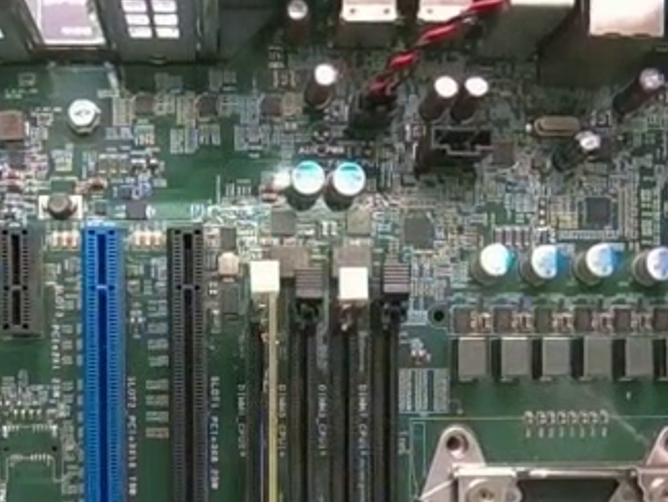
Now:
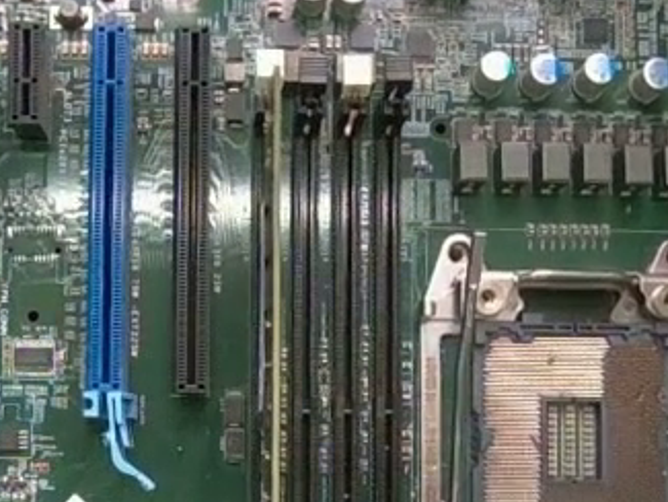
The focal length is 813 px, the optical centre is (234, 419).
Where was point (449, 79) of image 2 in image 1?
[447, 263]
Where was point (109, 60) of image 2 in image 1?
[101, 264]
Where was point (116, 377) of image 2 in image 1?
out of view
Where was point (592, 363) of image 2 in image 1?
out of view
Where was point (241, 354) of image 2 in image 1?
out of view
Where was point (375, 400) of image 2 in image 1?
out of view
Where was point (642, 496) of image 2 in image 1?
out of view
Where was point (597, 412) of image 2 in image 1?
out of view
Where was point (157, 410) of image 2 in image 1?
out of view
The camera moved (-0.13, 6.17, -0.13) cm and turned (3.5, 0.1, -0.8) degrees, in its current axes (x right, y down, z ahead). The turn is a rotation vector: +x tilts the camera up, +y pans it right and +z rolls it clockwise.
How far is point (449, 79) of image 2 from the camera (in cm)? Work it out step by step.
In image 1: (447, 263)
Lens distortion: small
Without the rotation = (447, 263) rotated by (-3.5, -0.1, 0.8) degrees = (445, 317)
Disparity in y = 317 - 79 = 238 px
Pixels from centre = 317 - 419 = -102 px
Depth = (focal length × move down - pixels from centre × move ahead) / disparity = (813 × 6.17 - (-102) × (-0.13)) / 238 = (5016.21 - 13.26) / 238 = 5002.95 / 238 = 21.0 cm
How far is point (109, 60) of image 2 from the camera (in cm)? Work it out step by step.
In image 1: (101, 264)
Lens distortion: small
Without the rotation = (101, 264) rotated by (-3.5, -0.1, 0.8) degrees = (103, 313)
Disparity in y = 313 - 60 = 253 px
Pixels from centre = 313 - 419 = -106 px
Depth = (focal length × move down - pixels from centre × move ahead) / disparity = (813 × 6.17 - (-106) × (-0.13)) / 253 = (5016.21 - 13.78) / 253 = 5002.43 / 253 = 19.8 cm
